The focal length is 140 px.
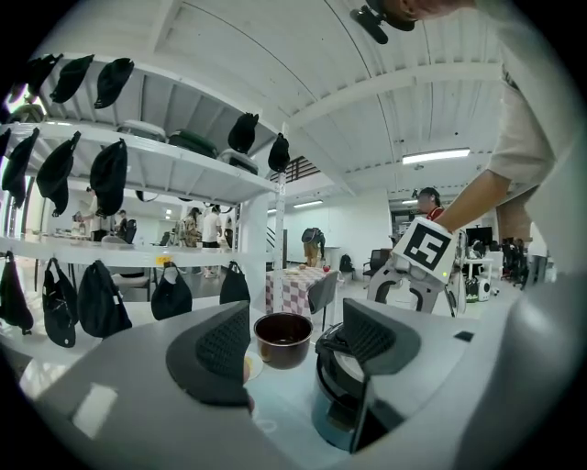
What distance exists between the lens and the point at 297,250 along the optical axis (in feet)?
17.10

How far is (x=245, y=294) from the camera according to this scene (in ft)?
1.88

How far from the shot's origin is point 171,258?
1.321 ft

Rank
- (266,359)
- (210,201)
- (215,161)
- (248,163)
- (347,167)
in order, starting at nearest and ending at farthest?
(266,359)
(215,161)
(248,163)
(210,201)
(347,167)

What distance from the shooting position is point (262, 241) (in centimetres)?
128.7

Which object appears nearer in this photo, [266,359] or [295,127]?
[266,359]

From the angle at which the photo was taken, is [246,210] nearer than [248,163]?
No

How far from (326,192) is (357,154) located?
2043mm

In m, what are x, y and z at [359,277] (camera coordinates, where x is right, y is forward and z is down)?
(1.968, 3.923, 1.374)

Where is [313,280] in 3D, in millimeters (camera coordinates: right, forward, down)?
(160, 1230, 437)

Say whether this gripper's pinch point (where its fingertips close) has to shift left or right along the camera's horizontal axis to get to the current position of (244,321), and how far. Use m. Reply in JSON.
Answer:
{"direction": "left", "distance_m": 0.042}

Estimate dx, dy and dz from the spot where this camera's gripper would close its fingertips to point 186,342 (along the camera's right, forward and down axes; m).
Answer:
(-0.051, -0.072, -0.010)

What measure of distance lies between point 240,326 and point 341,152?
3.09 m

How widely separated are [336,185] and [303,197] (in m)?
1.64

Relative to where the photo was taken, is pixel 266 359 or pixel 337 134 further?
pixel 337 134

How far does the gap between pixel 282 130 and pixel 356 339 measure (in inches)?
46.23

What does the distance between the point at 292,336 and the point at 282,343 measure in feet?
0.18

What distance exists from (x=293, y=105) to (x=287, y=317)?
2.31 meters

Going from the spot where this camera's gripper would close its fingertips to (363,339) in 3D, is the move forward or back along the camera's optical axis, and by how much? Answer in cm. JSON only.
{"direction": "back", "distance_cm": 4.8}

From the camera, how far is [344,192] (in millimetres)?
4456

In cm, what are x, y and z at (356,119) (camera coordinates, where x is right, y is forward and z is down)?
(89.8, 162.3, -168.3)

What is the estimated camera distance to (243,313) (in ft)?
0.26

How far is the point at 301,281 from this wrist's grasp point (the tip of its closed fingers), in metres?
1.15

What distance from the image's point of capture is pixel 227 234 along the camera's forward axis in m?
2.70

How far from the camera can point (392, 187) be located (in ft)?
12.06

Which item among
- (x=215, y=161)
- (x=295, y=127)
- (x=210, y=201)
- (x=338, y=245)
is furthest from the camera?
(x=338, y=245)

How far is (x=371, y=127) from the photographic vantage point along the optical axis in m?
1.70
